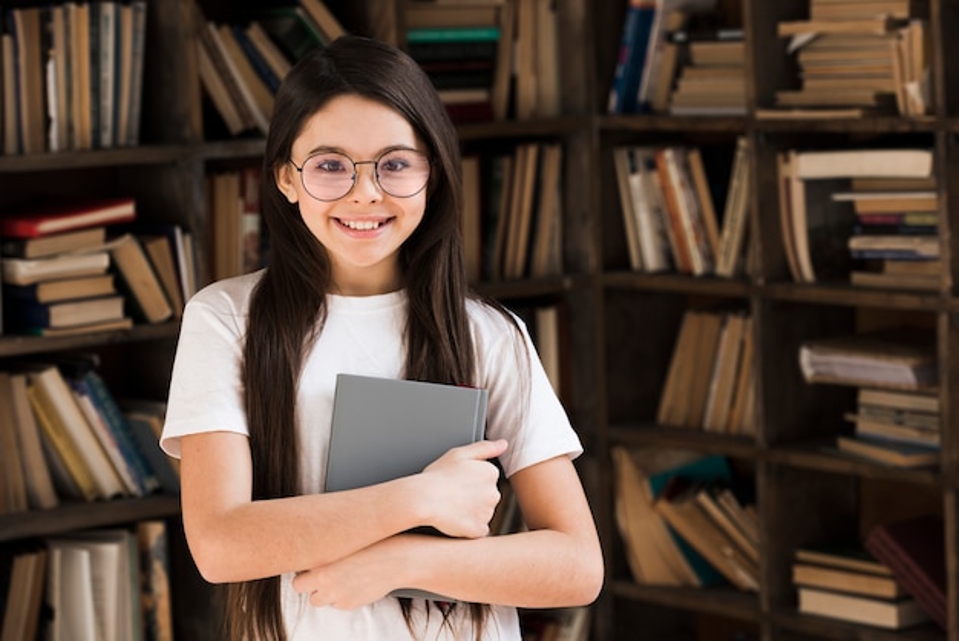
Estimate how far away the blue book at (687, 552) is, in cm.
358.2
